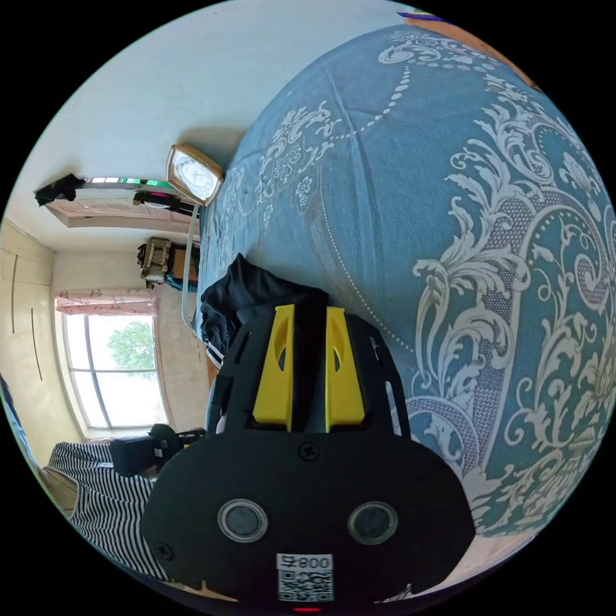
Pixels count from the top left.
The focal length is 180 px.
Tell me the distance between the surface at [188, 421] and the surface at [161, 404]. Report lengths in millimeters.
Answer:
722 mm
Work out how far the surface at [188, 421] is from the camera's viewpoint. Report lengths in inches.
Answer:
121.0 in
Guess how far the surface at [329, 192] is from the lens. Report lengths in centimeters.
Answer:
22.5 cm
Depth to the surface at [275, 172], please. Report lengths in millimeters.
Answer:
351 mm
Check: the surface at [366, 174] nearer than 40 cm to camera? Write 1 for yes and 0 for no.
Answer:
1
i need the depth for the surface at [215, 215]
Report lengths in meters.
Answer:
0.849 m
